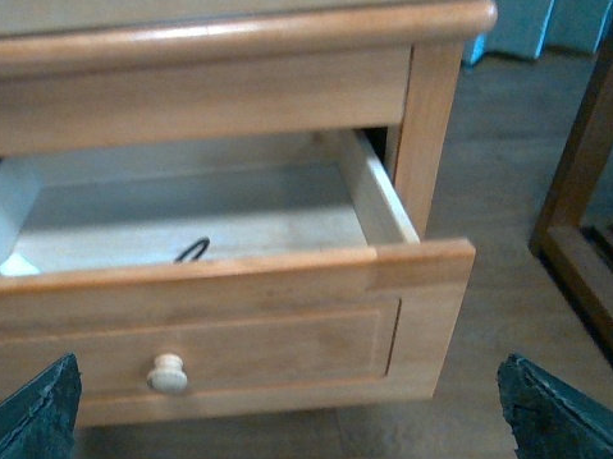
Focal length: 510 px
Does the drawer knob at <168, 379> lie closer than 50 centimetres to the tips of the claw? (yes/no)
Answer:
Yes.
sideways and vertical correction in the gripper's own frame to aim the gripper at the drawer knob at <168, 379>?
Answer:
Left 5.3 centimetres and down 15.9 centimetres.
